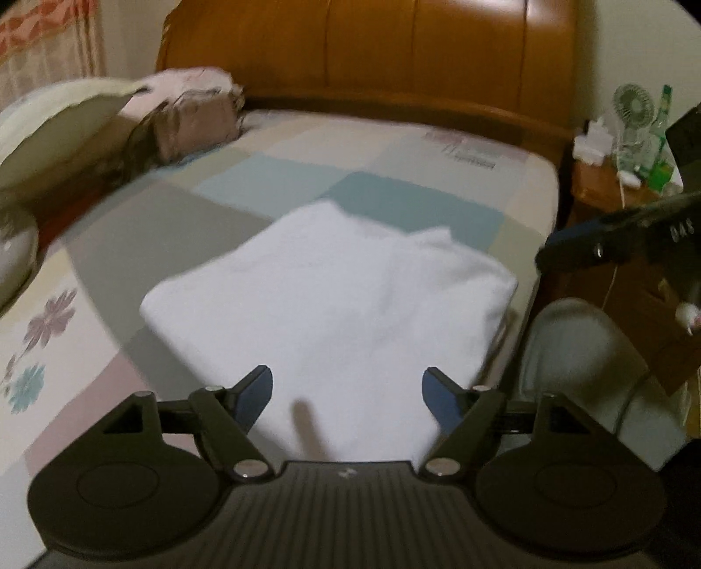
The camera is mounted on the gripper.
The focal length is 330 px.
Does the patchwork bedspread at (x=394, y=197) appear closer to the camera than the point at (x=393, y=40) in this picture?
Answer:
Yes.
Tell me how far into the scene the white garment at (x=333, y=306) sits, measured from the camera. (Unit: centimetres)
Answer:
In this image, the depth of the white garment at (x=333, y=306) is roughly 25.1 cm.
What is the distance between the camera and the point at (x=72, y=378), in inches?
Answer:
The camera is separated from the point at (x=72, y=378) by 9.5 in.
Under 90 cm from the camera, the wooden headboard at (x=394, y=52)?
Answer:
Yes.
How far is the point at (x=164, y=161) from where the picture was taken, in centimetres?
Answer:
The point at (x=164, y=161) lies at roughly 63.2 cm from the camera.
